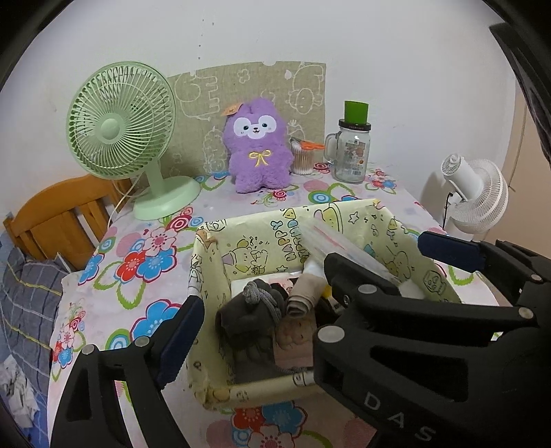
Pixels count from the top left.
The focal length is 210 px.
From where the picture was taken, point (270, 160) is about 40 centimetres away.
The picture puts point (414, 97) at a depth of 43 centimetres.
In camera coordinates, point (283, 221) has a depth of 20 centimetres.
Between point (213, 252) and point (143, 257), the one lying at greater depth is point (143, 257).
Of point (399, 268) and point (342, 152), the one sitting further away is point (342, 152).
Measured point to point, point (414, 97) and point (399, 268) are 60 centimetres apart.
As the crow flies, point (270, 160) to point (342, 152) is 16 centimetres.
